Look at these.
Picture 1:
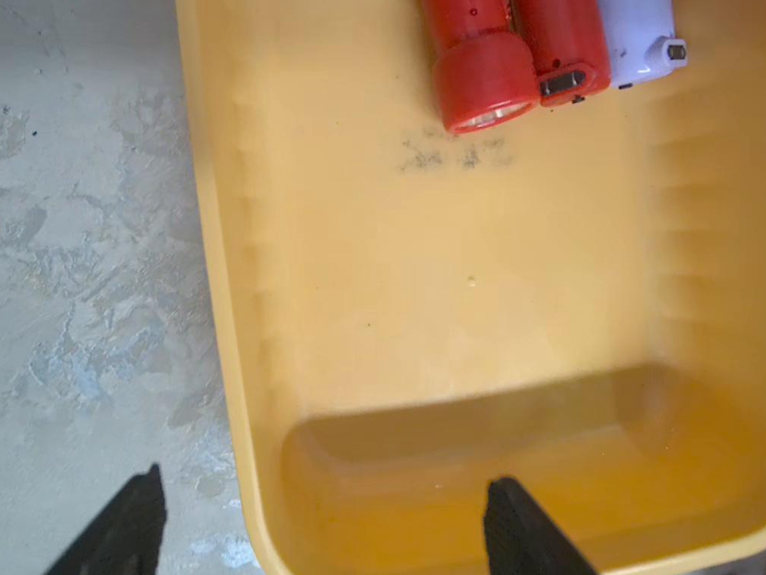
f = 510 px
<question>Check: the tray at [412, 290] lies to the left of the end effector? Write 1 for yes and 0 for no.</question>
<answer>0</answer>
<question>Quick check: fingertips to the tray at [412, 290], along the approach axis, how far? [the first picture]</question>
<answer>roughly 159 mm</answer>
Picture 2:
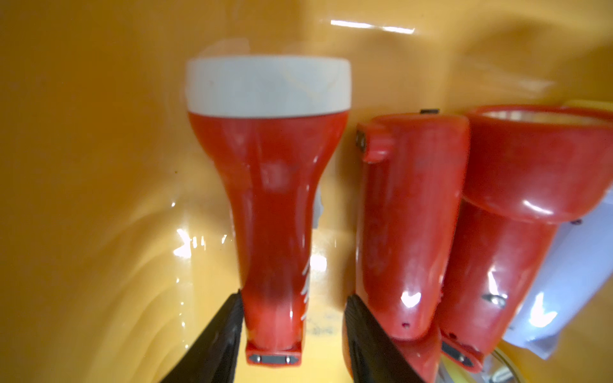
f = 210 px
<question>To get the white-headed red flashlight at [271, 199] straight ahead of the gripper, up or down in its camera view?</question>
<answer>up</answer>
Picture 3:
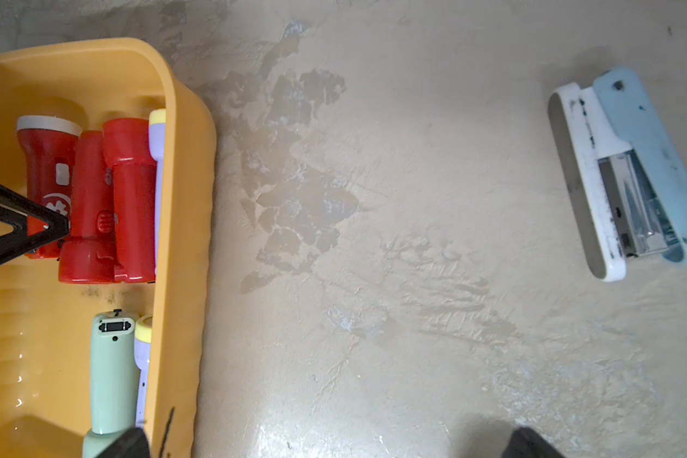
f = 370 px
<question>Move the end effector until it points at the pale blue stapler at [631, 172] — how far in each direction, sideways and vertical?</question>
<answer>160 mm right, 33 mm up</answer>
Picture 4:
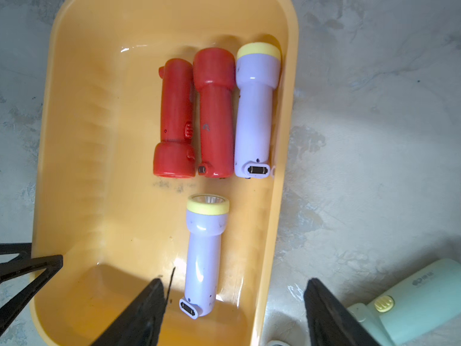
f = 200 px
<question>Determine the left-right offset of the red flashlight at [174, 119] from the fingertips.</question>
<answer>68 mm left</answer>
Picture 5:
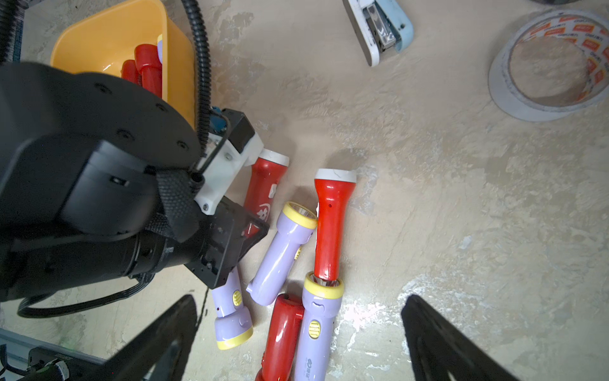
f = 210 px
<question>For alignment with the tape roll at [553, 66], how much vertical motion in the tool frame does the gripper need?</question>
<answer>95 mm up</answer>
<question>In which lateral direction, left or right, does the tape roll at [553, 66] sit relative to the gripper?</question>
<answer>right</answer>
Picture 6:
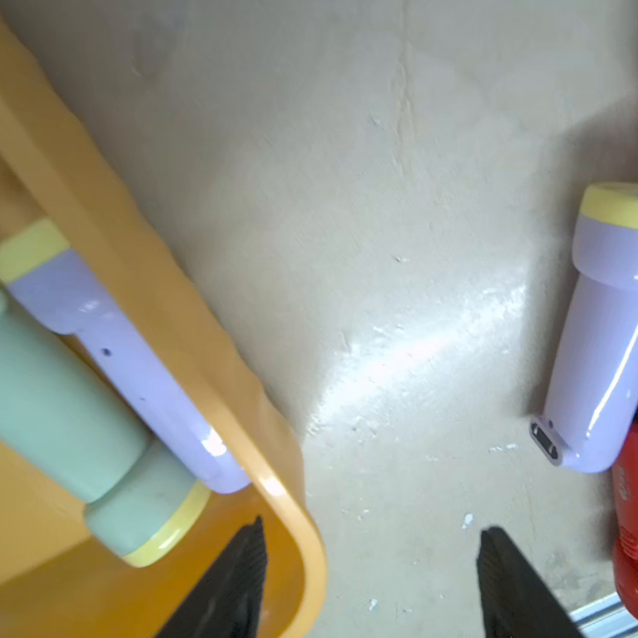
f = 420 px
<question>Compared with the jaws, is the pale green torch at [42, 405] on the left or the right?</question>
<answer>left</answer>
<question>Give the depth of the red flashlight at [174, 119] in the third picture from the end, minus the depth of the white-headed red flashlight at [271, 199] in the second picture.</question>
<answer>149 mm</answer>
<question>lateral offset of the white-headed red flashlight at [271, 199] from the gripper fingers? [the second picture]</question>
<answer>8 mm left</answer>
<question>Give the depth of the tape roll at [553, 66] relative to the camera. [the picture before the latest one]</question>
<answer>roughly 219 mm</answer>
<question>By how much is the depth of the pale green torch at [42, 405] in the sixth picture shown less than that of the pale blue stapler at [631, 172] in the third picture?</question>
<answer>49 mm</answer>
